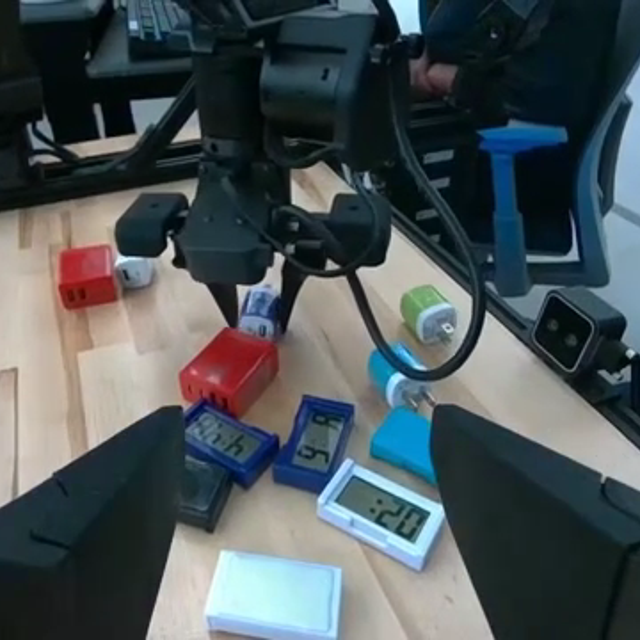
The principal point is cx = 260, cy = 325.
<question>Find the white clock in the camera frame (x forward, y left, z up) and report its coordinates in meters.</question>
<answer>(0.306, -0.062, -0.102)</answer>
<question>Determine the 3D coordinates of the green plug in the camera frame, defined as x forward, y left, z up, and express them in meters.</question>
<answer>(0.417, -0.119, 0.007)</answer>
